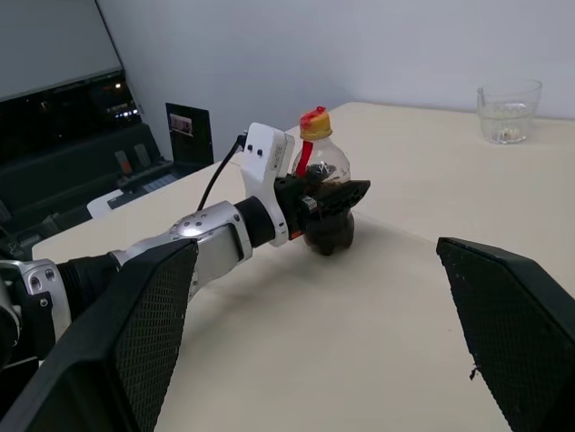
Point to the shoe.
Not found
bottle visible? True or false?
True
